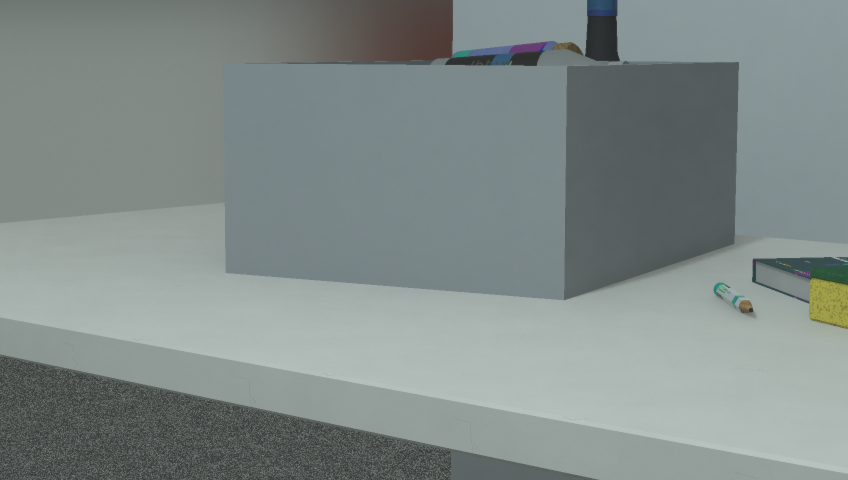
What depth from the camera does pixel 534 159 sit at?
1.215 m

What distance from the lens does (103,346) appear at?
107.3 centimetres

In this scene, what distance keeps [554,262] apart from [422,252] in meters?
0.110

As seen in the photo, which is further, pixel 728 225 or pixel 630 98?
pixel 728 225

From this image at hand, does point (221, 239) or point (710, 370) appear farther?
point (221, 239)

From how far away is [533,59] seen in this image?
1411 mm

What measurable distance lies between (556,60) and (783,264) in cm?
26.7

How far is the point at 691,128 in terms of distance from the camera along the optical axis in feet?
4.724

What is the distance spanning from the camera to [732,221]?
1.556 m

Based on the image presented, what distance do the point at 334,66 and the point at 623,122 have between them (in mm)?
229

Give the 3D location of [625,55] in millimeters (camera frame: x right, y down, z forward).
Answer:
(253, -232, 2090)

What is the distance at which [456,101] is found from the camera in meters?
1.241

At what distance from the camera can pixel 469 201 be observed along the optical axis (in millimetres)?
1244

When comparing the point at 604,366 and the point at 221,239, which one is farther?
the point at 221,239

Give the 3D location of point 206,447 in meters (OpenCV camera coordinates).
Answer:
(-0.556, 0.530, 4.253)

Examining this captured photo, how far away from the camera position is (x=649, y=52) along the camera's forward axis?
2066 millimetres

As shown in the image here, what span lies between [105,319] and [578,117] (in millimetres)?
371
